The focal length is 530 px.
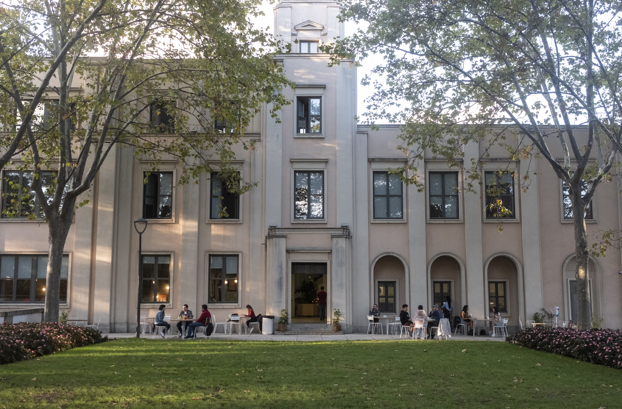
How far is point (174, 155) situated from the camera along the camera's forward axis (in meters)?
20.0

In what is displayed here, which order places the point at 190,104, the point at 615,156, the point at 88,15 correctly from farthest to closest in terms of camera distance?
the point at 615,156 > the point at 190,104 > the point at 88,15

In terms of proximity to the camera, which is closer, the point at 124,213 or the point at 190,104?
the point at 190,104

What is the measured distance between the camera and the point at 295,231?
78.0 ft

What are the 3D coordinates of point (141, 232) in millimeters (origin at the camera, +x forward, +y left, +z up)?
(20094, 6469, -1056)

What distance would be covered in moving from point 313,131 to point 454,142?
769cm

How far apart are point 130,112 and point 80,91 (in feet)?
22.9

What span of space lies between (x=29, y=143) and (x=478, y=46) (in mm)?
14942

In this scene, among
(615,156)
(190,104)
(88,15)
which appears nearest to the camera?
(88,15)

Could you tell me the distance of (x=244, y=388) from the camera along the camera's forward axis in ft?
32.7

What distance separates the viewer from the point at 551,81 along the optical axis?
17016 millimetres

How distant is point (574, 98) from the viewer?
52.0 ft

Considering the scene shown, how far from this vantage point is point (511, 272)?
2502 cm

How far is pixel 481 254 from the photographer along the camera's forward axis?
24.1m

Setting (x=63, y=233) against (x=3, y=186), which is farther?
(x=3, y=186)

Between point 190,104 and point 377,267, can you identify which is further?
point 377,267

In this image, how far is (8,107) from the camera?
49.3 feet

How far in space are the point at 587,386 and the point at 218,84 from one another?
1192cm

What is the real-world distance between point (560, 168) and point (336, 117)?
10.4 metres

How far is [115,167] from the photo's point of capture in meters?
24.0

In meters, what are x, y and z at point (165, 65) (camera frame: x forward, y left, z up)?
(19.50, 5.39, 5.15)

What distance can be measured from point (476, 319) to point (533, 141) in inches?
348

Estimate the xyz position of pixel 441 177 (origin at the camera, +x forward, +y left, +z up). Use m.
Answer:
(24.95, -6.20, 1.26)
